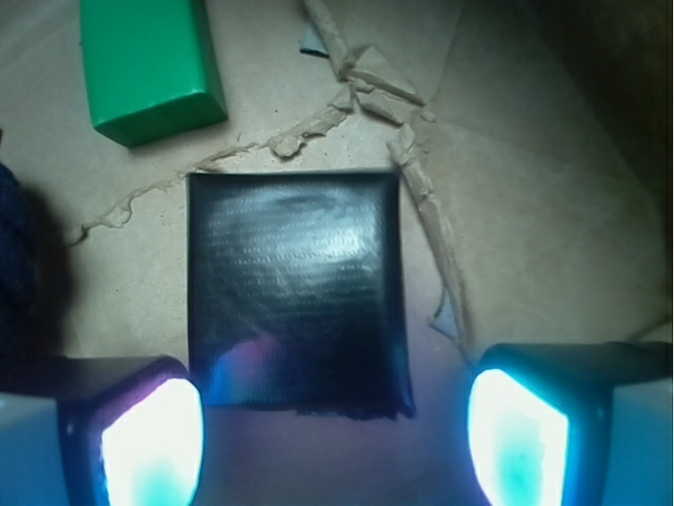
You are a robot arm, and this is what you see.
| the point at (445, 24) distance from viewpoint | 88 mm |
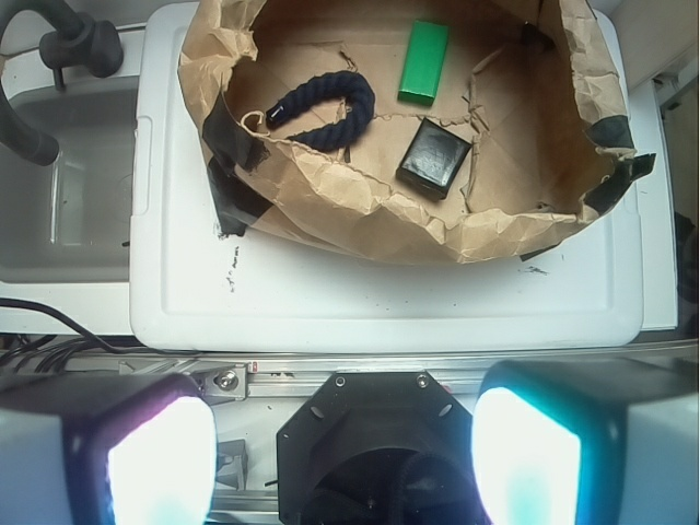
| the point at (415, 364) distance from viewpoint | 276 mm |
